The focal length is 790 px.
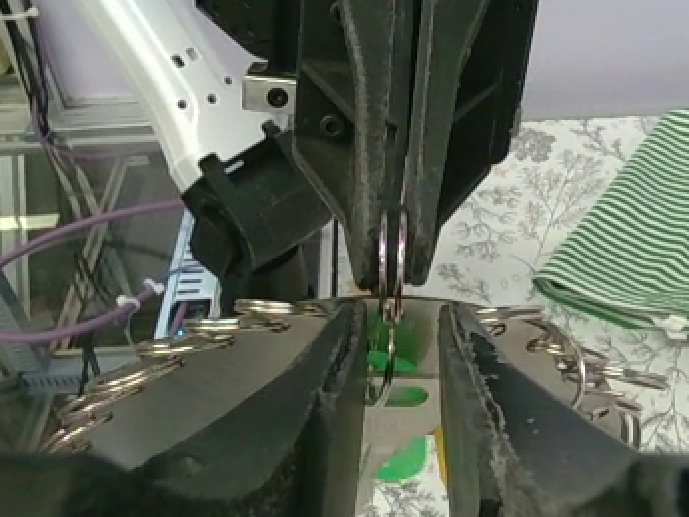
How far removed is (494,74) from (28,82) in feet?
2.254

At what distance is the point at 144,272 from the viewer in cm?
64.3

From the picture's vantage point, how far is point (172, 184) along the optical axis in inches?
29.07

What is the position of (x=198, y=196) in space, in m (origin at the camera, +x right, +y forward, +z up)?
(-0.087, 0.481, 0.038)

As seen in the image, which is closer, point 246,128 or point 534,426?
point 534,426

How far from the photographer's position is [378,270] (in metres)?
0.152

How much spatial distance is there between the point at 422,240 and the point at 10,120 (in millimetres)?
770

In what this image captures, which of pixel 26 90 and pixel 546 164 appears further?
pixel 26 90

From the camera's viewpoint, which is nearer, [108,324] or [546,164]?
[108,324]

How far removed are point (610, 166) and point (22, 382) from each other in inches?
20.07

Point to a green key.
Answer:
(402, 456)

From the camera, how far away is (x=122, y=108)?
81.4 centimetres

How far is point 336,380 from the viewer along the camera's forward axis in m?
0.106

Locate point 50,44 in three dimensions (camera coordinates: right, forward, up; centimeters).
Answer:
(-28.8, 78.2, 21.1)

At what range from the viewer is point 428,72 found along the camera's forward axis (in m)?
0.159

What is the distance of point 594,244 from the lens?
0.600 metres

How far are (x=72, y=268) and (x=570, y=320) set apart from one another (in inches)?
15.60

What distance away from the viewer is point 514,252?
2.038 ft
